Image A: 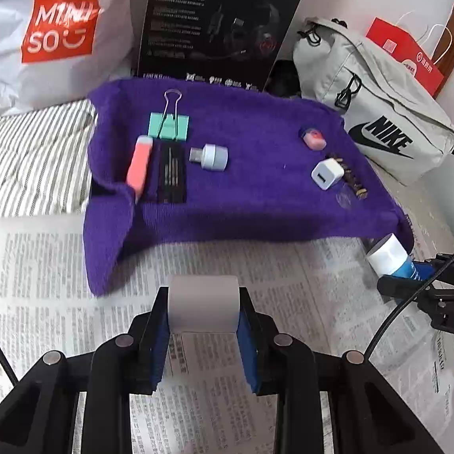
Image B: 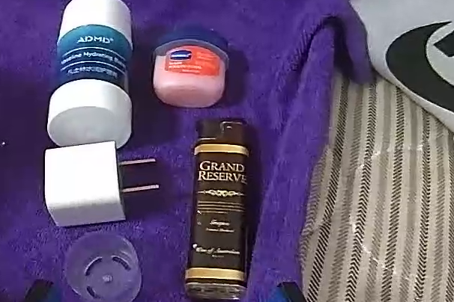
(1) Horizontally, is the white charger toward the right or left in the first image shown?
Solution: Right
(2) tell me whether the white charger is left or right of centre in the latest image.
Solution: Left
